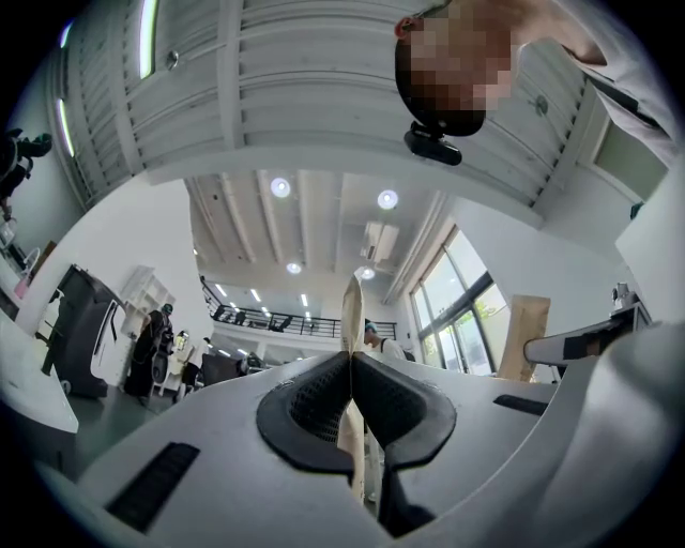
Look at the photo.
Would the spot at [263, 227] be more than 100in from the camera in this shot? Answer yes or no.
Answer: Yes
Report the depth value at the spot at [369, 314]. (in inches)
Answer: 234.7in
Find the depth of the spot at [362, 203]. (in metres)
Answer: 4.614m
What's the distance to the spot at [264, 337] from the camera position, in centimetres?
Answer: 517.5cm
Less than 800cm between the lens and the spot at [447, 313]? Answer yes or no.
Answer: Yes
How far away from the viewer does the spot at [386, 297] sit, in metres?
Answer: 6.046m
